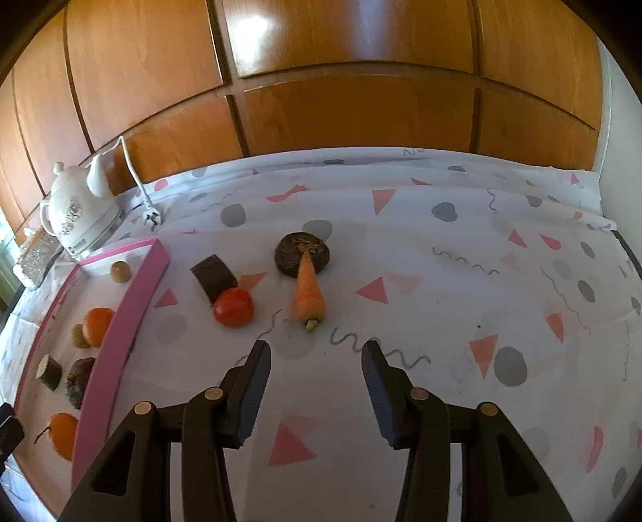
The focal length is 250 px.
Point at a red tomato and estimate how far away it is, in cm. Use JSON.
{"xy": [233, 307], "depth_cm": 16.5}
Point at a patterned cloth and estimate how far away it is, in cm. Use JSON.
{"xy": [481, 281], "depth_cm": 17.5}
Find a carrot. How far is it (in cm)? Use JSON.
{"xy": [308, 295], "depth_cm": 16.7}
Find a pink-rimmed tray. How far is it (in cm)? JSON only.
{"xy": [120, 321], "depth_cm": 15.3}
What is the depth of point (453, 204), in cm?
23.0
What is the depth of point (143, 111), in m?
0.29
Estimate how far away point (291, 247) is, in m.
0.20
